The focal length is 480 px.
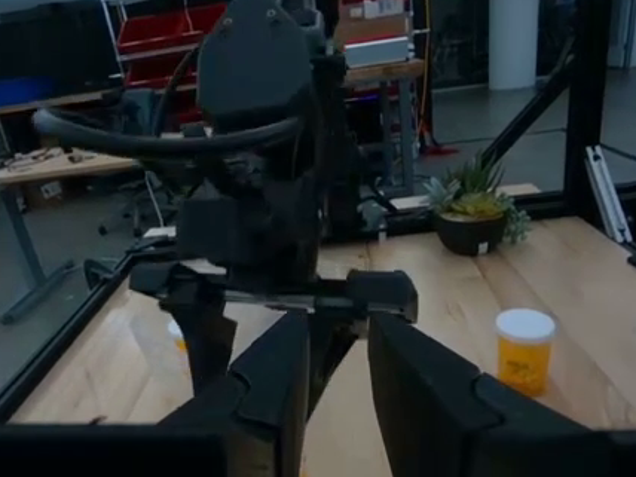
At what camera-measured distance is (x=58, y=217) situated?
12.898 ft

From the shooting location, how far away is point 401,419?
82mm

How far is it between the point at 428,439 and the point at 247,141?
0.520 feet

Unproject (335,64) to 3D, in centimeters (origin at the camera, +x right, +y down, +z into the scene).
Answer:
(1.0, -10.9, 30.7)

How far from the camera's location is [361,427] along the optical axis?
41.3 cm

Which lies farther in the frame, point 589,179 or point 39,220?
point 39,220

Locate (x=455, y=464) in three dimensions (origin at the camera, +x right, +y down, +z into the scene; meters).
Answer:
(0.018, 0.030, 0.062)

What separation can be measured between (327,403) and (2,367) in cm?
218.7

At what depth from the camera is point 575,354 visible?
0.467 m

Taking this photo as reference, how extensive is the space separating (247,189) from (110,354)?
420 mm

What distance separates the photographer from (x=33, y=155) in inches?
103.21

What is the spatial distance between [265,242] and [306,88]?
7.9 cm

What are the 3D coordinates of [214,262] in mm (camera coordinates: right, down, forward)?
(-54, 13, 251)

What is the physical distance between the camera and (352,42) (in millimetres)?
2434

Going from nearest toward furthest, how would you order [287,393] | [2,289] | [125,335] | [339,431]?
[287,393], [339,431], [125,335], [2,289]

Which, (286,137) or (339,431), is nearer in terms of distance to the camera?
(286,137)

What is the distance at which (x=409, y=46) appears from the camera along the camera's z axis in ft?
7.700

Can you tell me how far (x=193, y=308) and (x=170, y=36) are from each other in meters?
3.849

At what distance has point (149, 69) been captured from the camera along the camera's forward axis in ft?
12.176

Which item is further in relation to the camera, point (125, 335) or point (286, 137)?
point (125, 335)

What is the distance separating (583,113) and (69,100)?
3773 mm

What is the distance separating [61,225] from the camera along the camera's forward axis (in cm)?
374.2

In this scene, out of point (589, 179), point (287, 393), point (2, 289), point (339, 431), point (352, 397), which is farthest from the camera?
point (2, 289)
